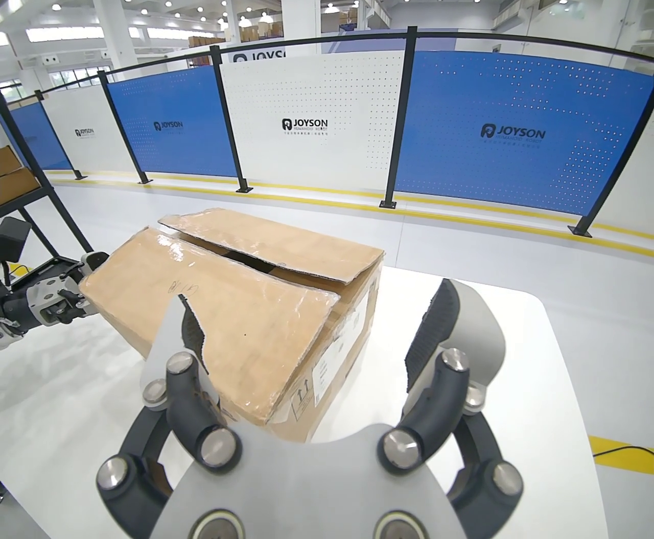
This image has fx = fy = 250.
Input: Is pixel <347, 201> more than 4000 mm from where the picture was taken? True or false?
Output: false
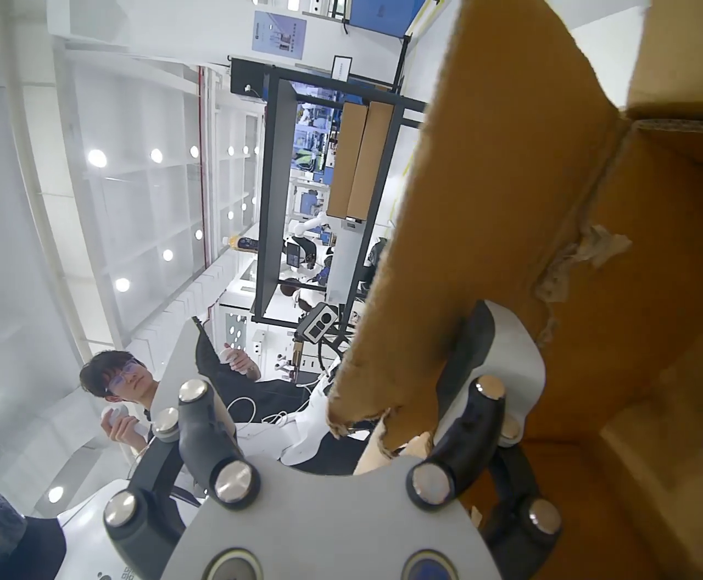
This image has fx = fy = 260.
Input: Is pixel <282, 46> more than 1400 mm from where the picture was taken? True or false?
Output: true
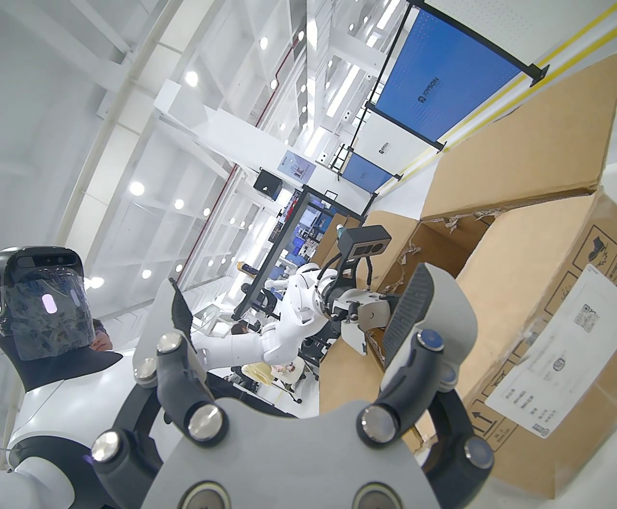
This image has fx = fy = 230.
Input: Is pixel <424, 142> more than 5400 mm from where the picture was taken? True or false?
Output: false
